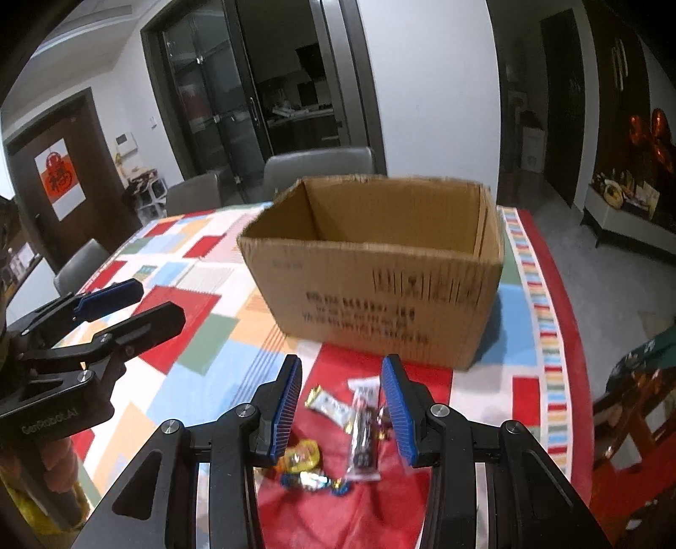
Operator: Give the depth of pixel 268,496 relative to the camera. Report lengths in centimeters.
Robot: 19
Operator: Where along the depth axis is pixel 147,392, counting from the camera (centimeters)?
Robot: 29
Operator: Pixel 238,148 vs pixel 173,209: how much deeper into the scene is the first (centimeters)?
Robot: 61
